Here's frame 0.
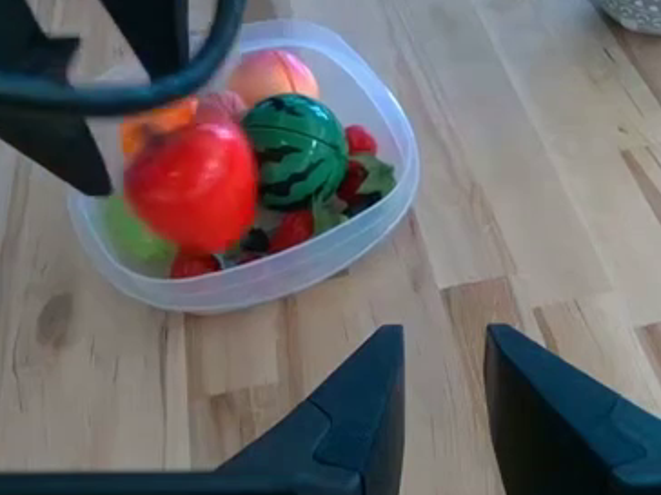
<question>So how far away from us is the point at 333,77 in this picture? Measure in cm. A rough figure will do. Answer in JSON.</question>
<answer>{"value_cm": 35}</answer>
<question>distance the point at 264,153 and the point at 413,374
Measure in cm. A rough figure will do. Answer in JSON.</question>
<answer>{"value_cm": 13}</answer>
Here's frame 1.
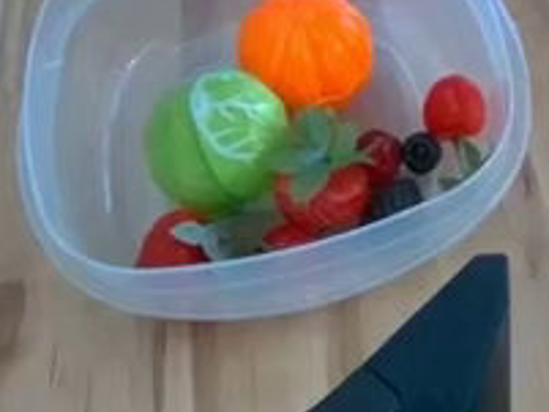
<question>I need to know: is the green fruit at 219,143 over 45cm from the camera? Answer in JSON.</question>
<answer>{"value": false}</answer>
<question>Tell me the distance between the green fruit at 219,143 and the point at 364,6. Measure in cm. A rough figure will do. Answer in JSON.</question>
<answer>{"value_cm": 12}</answer>
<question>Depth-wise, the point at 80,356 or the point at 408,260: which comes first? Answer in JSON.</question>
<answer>{"value": "point at 408,260"}</answer>
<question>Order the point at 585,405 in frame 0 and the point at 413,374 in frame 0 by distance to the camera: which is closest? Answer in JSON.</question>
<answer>{"value": "point at 585,405 in frame 0"}</answer>
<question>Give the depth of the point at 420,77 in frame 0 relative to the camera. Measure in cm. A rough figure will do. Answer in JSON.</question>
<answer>{"value_cm": 40}</answer>
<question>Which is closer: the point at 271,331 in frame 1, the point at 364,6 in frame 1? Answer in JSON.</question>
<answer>{"value": "point at 271,331 in frame 1"}</answer>
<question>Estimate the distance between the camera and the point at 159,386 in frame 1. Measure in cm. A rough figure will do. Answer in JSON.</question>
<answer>{"value_cm": 32}</answer>
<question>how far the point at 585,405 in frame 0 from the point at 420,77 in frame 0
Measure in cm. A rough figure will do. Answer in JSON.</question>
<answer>{"value_cm": 36}</answer>
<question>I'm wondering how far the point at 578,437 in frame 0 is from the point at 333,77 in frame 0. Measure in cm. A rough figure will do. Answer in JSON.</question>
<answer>{"value_cm": 31}</answer>
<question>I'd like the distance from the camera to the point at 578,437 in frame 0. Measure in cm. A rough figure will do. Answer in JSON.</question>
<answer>{"value_cm": 6}</answer>
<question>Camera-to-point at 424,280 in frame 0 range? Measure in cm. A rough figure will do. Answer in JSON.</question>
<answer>{"value_cm": 31}</answer>
